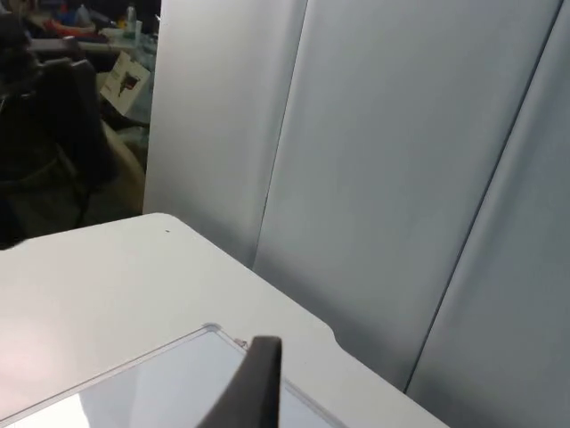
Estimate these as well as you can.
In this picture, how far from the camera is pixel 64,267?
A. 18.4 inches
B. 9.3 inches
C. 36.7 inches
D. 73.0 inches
C

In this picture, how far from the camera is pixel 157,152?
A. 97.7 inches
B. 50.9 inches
B

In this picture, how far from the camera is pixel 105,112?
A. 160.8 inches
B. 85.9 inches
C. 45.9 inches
B

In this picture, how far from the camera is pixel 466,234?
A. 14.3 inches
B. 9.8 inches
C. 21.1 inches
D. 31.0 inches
D

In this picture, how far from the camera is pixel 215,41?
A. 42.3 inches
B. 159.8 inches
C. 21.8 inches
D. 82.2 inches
A

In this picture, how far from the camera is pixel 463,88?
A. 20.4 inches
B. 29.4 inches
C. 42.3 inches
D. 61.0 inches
B

